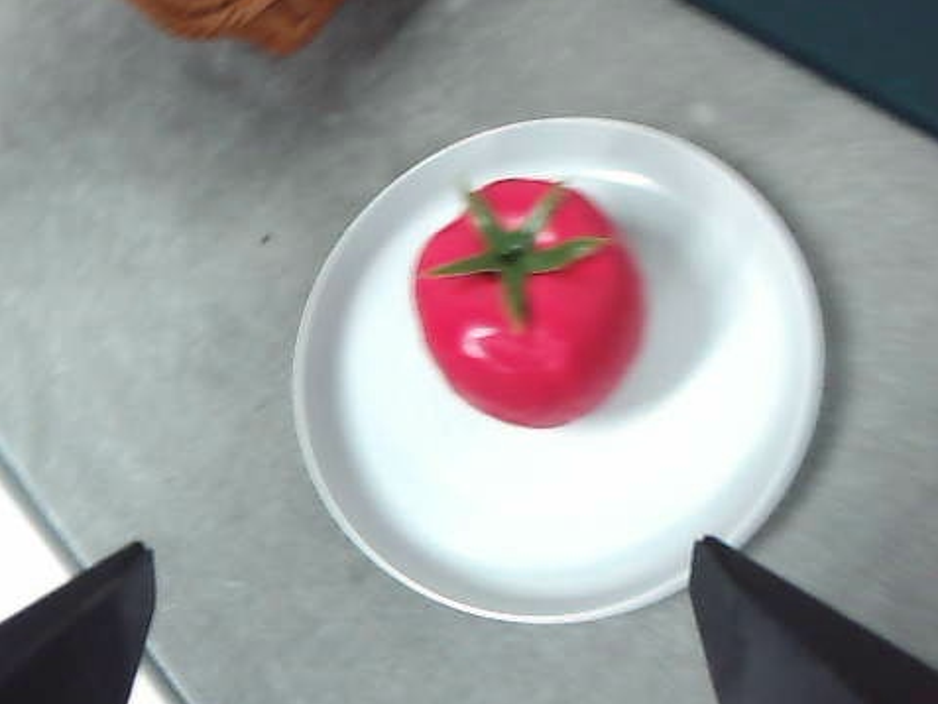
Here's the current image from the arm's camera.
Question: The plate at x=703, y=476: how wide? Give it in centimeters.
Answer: 19

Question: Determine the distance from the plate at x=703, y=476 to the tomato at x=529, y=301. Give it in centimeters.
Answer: 9

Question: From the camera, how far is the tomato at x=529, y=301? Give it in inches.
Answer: 11

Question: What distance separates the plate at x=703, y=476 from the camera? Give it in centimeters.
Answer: 30

